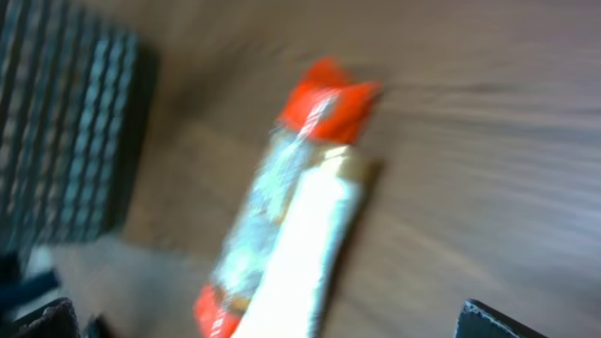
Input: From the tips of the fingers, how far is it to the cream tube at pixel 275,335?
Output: 26.9 centimetres
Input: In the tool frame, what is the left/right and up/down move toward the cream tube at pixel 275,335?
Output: 0.8 centimetres to the right, 19.7 centimetres down
